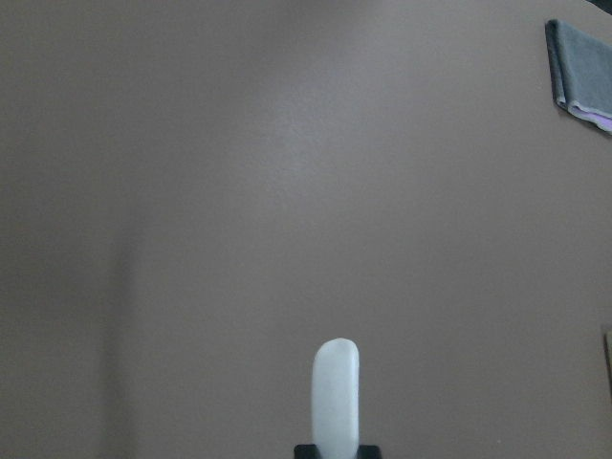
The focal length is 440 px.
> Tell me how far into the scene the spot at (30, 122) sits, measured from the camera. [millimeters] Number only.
253
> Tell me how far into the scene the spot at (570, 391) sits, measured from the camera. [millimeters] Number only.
404
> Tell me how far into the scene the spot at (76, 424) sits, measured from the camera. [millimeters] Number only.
229
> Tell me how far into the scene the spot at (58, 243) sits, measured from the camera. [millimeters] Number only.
246
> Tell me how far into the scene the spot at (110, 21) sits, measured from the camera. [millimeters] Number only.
289
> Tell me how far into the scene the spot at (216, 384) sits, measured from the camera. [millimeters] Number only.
265
